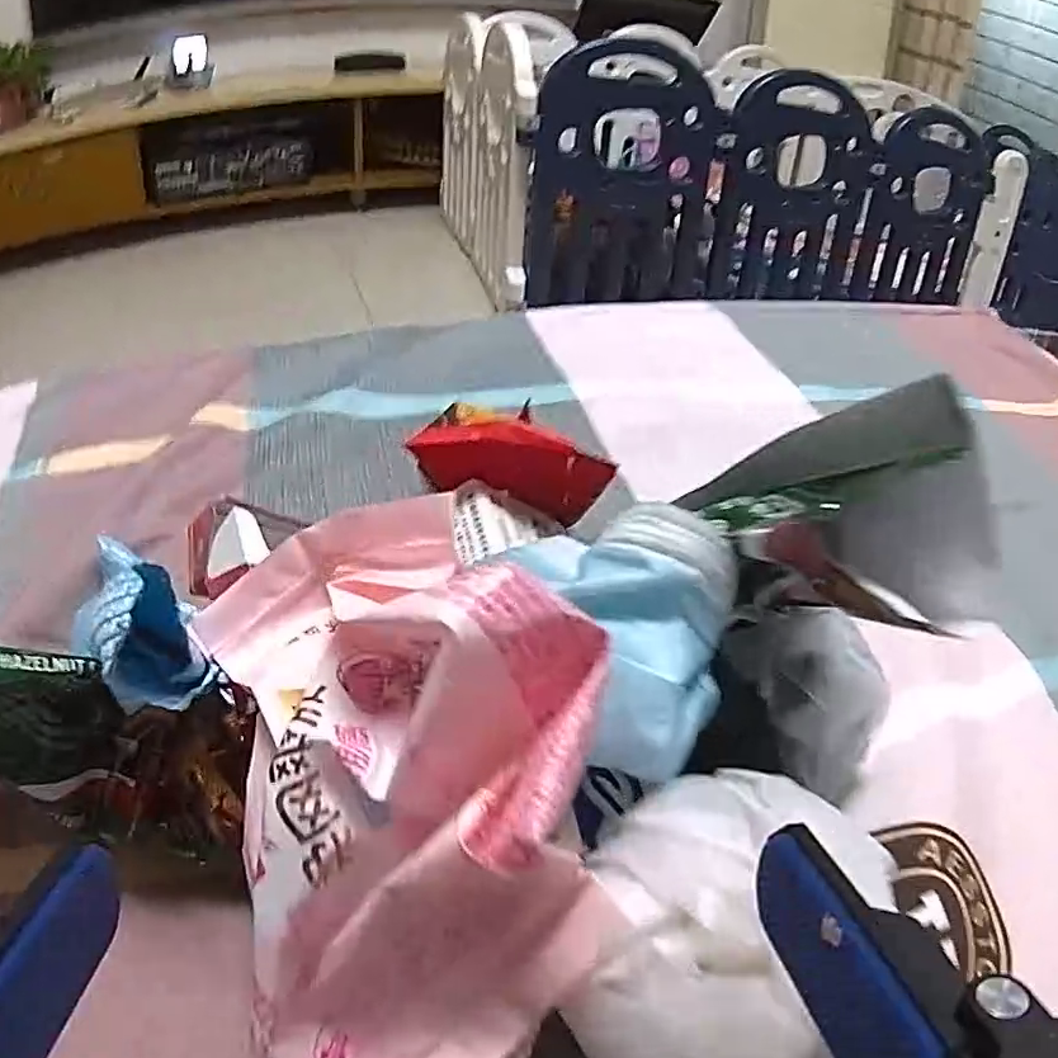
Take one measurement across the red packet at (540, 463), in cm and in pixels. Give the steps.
True size ~ 6.5 cm
Edges: (420, 430), (608, 483)
Size in the image = sqrt((608 - 420)**2 + (483 - 430)**2) = 195 px
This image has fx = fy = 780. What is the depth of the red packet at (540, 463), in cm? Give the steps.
Depth = focal length * true size / size in the image = 780 * 6.5 / 195 = 26.0 cm
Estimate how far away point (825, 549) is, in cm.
14.3
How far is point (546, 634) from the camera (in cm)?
12.2
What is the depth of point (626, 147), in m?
1.181
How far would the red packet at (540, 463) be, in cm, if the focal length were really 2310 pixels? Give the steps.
Depth = focal length * true size / size in the image = 2310 * 6.5 / 195 = 77.0 cm
